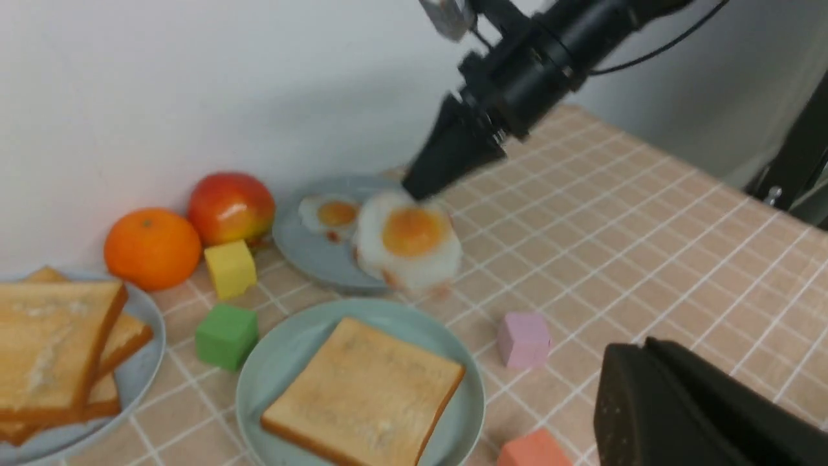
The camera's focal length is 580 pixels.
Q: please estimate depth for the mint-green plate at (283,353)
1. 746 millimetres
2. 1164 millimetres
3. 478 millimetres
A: 3
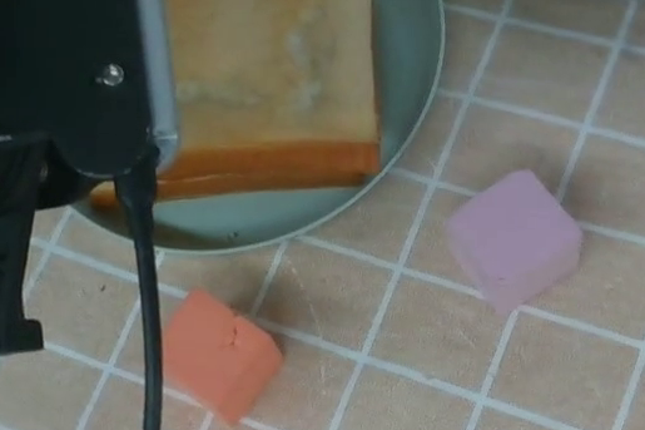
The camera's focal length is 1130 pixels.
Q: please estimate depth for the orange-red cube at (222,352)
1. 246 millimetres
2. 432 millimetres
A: 2
